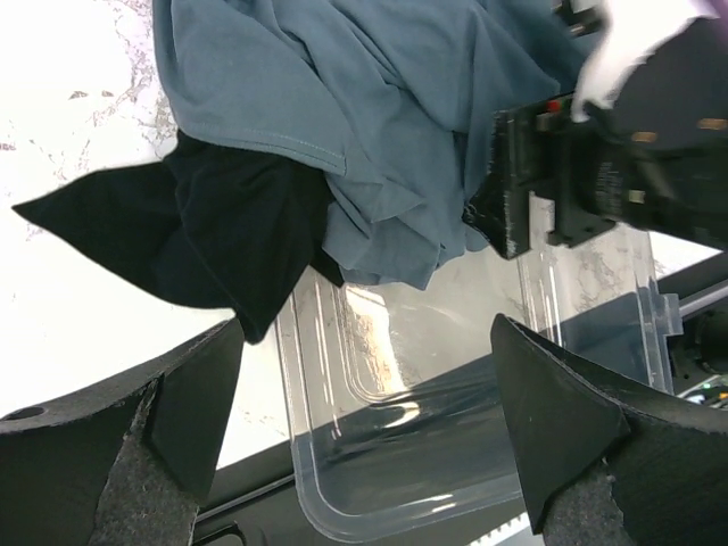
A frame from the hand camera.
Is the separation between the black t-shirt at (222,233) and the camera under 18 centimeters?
nope
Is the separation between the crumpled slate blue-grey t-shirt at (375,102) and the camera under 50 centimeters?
yep
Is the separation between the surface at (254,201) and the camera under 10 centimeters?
nope
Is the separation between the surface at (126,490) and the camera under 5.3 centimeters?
nope
